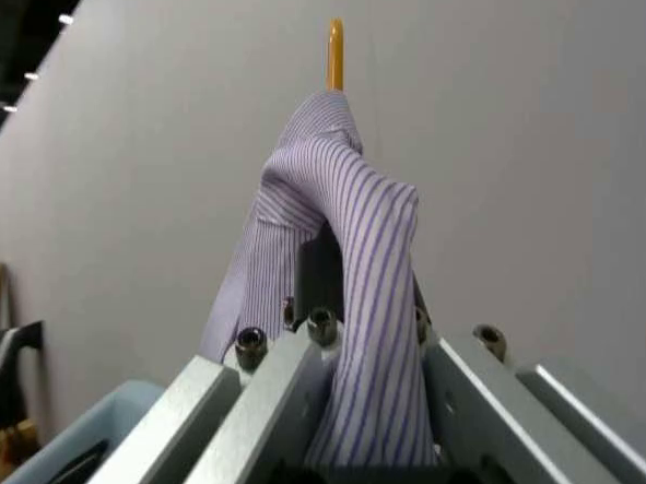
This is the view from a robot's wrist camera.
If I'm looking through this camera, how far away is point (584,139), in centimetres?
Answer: 46.9 cm
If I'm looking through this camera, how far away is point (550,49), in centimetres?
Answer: 49.2 cm
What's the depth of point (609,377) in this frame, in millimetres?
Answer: 493 mm
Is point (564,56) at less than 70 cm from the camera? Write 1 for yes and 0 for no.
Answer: 1
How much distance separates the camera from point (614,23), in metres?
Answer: 0.462 m
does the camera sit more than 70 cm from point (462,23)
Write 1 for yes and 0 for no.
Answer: 0
